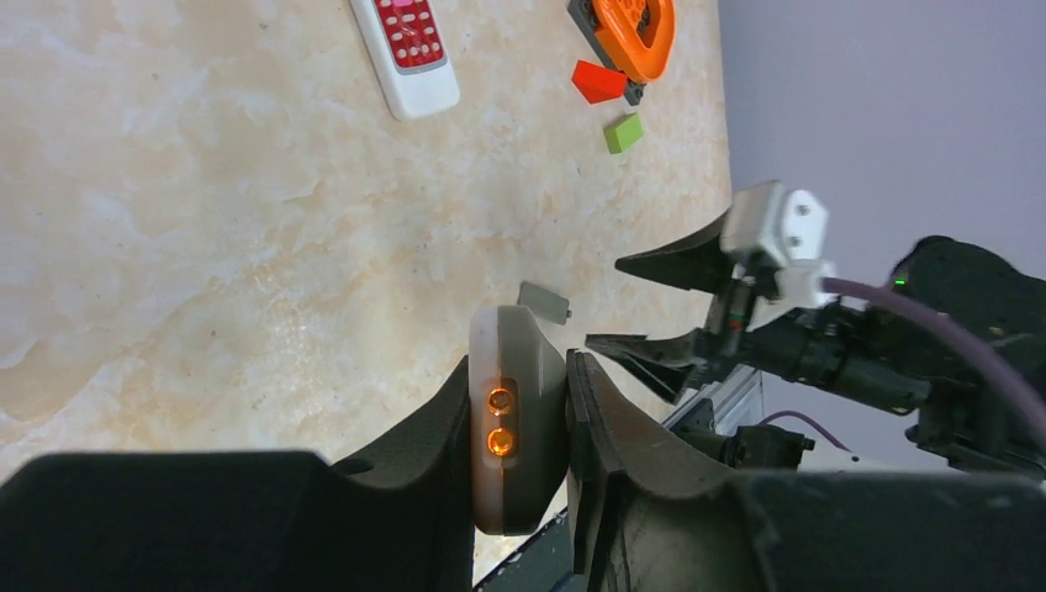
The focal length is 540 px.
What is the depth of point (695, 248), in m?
0.368
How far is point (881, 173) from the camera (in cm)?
71.0
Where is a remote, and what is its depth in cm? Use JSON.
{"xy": [416, 56], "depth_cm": 33.7}
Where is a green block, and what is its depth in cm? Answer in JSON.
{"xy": [622, 132], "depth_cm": 52.9}
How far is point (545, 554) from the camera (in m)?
0.469
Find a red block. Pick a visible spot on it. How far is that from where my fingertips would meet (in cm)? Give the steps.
Where the fingertips would meet: at (531, 365), depth ≈ 14.9 cm
Red block: at (601, 83), depth ≈ 48.7 cm
Ahead = object depth - fingertip depth = 48.7 - 14.9 = 33.8 cm
Right of the fingertips ≈ 6.4 cm
Down from the fingertips ≈ -21.4 cm
Distance = sqrt(ahead^2 + right^2 + down^2) = sqrt(33.8^2 + 6.4^2 + (-21.4)^2) = 40.5 cm
